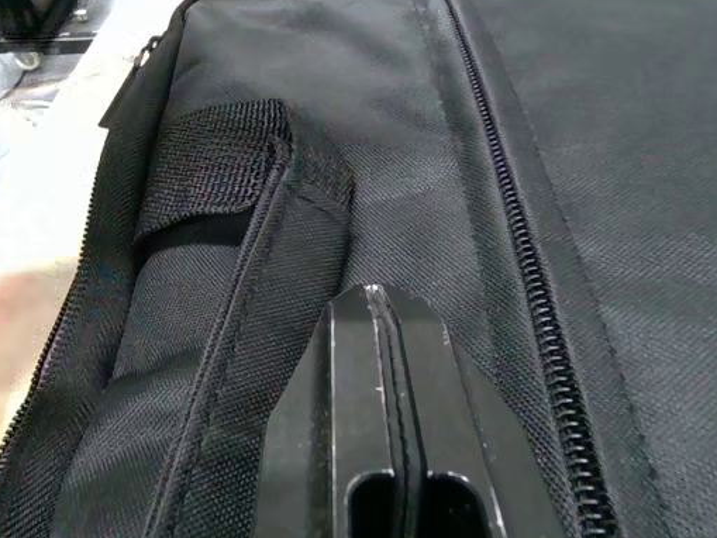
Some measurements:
The handle strap at pixel column 220, row 188 is at a depth of 118mm.
The surface at column 555, row 110 is at a depth of 140mm.
The surface at column 186, row 486 is at a depth of 75mm.
The surface at column 466, row 188 is at a depth of 120mm.
